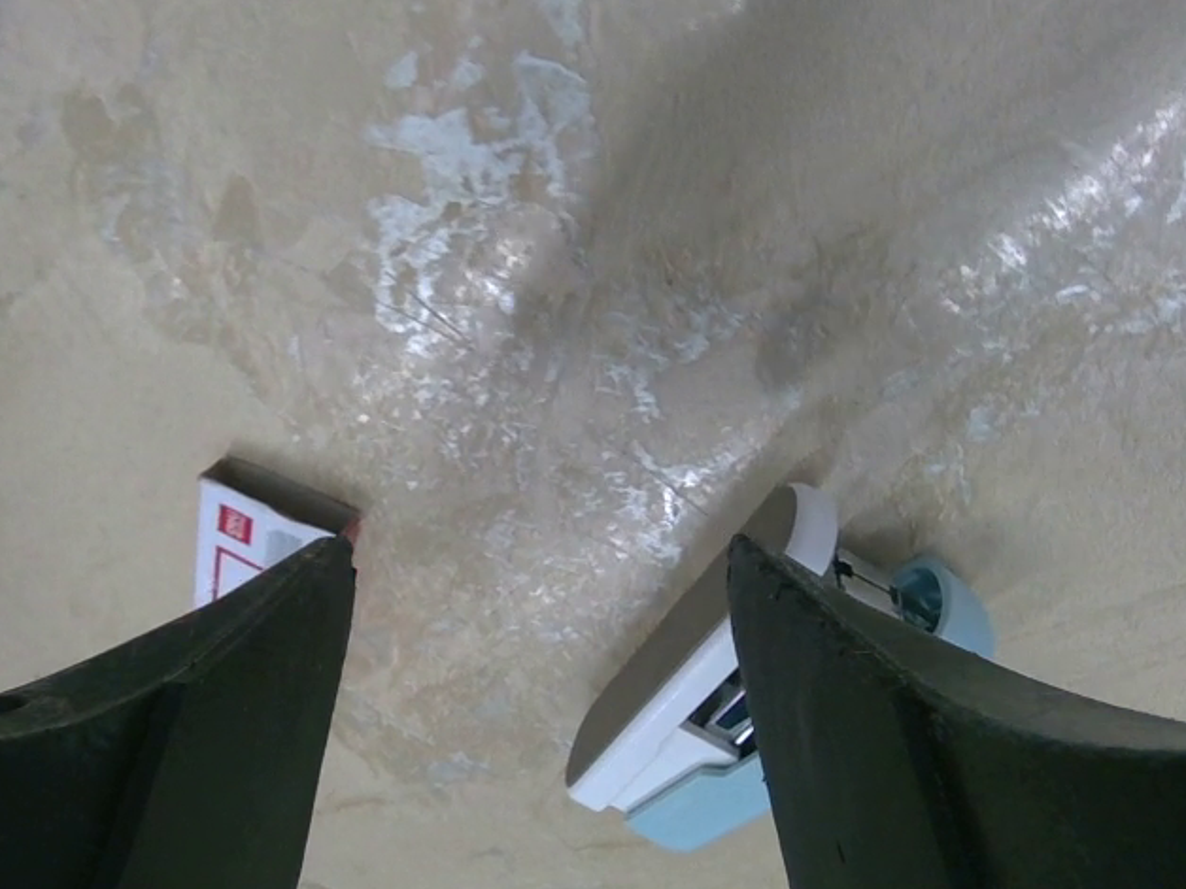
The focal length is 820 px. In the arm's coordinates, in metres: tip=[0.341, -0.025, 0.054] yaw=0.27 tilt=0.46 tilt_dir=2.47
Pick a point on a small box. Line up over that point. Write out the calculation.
Small box: at (265, 512)
Going straight down, the gripper lands at: (593, 483)
Offset right in the picture: about -0.079 m
Offset up in the picture: about -0.013 m
Picture right, in the arm's axes = (cos(yaw), sin(yaw)) = (cos(0.27), sin(0.27)) = (0.964, 0.267)
Picture up, in the arm's axes = (-sin(yaw), cos(yaw)) = (-0.267, 0.964)
Move = offset right * picture right + offset up * picture up = -0.079 * (0.964, 0.267) + (-0.013) * (-0.267, 0.964) = (-0.073, -0.034) m
New position = tip + move = (0.341, -0.025) + (-0.073, -0.034) = (0.268, -0.059) m
Length of the move = sqrt((-0.073)^2 + (-0.034)^2) = 0.081 m
Already lined up (within 0.02 m)? 0.081 >= 0.02, so no
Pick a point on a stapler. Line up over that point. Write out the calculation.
Stapler: at (665, 767)
Going straight down, the gripper lands at: (593, 483)
Offset right in the picture: about 0.024 m
Offset up in the picture: about -0.064 m
Picture right, in the arm's axes = (cos(yaw), sin(yaw)) = (cos(0.27), sin(0.27)) = (0.964, 0.267)
Picture up, in the arm's axes = (-sin(yaw), cos(yaw)) = (-0.267, 0.964)
Move = offset right * picture right + offset up * picture up = 0.024 * (0.964, 0.267) + (-0.064) * (-0.267, 0.964) = (0.040, -0.055) m
New position = tip + move = (0.341, -0.025) + (0.040, -0.055) = (0.381, -0.080) m
Length of the move = sqrt(0.040^2 + (-0.055)^2) = 0.068 m
Already lined up (within 0.02 m)? 0.068 >= 0.02, so no
